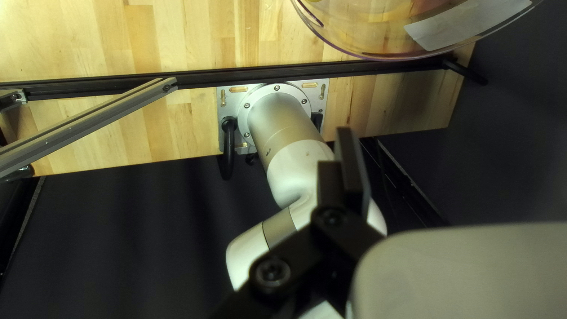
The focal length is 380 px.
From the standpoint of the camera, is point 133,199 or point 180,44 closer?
point 180,44

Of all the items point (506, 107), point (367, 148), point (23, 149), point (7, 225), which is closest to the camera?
point (23, 149)

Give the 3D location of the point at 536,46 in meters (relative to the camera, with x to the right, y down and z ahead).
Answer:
(0.398, -0.178, 0.581)

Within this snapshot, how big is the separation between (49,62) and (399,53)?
1.457ft

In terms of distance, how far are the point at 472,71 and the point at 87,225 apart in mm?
804

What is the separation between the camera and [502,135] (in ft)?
2.163

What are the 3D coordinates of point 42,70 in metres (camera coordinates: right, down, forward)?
(-0.316, -0.118, 0.515)

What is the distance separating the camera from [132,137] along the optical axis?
0.605 metres

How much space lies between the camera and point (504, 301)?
0.205 feet

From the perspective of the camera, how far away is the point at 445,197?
79.3 centimetres

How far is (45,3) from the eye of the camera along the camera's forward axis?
0.472 metres

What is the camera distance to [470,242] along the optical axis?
0.073 metres

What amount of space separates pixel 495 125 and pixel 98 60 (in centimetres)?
65.1

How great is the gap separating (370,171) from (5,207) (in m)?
0.802

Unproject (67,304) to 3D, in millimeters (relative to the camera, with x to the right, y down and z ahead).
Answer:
(-360, 242, 663)

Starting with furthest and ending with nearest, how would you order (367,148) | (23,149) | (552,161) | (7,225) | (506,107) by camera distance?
1. (367,148)
2. (7,225)
3. (506,107)
4. (552,161)
5. (23,149)

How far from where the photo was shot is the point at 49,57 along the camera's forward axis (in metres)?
0.508

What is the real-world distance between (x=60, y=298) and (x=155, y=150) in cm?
30.6

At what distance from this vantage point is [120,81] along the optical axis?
539 mm

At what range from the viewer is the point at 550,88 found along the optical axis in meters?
0.569

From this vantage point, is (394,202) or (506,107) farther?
(394,202)

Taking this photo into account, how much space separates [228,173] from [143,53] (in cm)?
23.7

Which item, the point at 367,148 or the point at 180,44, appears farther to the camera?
the point at 367,148
